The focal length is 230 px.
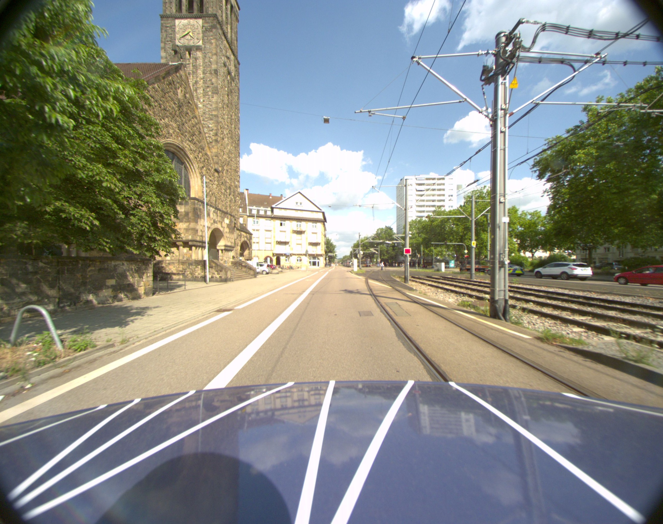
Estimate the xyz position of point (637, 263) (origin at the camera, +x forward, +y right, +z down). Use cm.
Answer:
(2390, 3122, -12)

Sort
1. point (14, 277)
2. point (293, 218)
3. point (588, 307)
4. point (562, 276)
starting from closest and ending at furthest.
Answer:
1. point (14, 277)
2. point (588, 307)
3. point (562, 276)
4. point (293, 218)

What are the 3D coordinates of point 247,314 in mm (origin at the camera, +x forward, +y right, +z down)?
(7845, -2868, 1684)

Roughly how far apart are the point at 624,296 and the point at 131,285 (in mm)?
21482

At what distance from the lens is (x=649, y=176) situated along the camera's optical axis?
1877 cm

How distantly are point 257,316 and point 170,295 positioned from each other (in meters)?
7.46

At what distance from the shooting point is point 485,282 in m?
19.4

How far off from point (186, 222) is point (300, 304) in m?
14.7

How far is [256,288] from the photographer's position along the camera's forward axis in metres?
15.1

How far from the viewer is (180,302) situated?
9937mm

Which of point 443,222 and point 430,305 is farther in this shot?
point 443,222

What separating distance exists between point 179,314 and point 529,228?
8974 centimetres

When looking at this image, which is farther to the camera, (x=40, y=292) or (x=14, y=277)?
(x=40, y=292)

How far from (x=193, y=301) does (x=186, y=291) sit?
13.2ft

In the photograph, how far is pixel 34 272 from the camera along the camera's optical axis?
6545 mm

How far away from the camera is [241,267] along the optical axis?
25.2 meters

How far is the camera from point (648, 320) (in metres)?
6.90

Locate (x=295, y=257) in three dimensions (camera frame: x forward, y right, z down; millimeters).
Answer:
(72070, -11464, -2316)

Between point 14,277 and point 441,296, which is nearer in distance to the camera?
point 14,277

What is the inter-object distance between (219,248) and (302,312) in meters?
19.6

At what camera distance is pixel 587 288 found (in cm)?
1337

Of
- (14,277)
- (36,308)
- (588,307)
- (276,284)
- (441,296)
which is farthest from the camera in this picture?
(276,284)

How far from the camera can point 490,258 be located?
20.7ft
